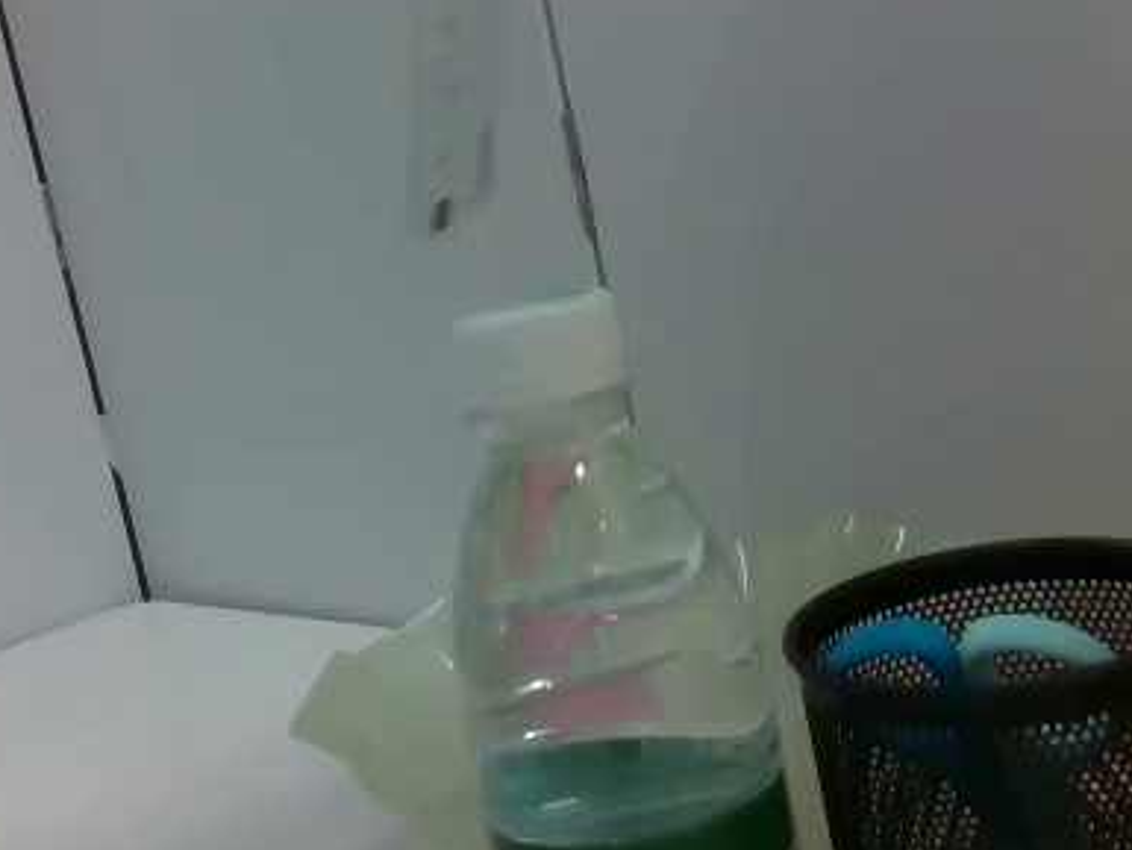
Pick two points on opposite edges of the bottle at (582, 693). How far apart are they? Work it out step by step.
True span ≈ 5.7 cm
Edge pixels: (469, 714), (764, 660)
Span in the image = √((764 − 469)² + (714 − 660)²) = 300 px
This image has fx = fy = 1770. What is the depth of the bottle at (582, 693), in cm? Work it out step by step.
Distance = focal length × true span / span in the image = 1770 × 5.7 / 300 = 33.6 cm
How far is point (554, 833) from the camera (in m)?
0.331
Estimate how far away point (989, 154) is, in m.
0.524
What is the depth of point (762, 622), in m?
0.600
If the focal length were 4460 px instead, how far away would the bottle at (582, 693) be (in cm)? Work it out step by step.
Distance = focal length × true span / span in the image = 4460 × 5.7 / 300 = 84.7 cm
